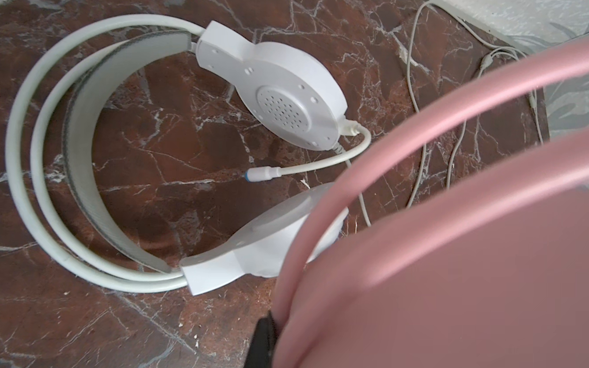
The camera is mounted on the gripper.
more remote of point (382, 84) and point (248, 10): point (382, 84)
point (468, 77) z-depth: 49.9 centimetres
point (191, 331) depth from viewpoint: 24.2 centimetres
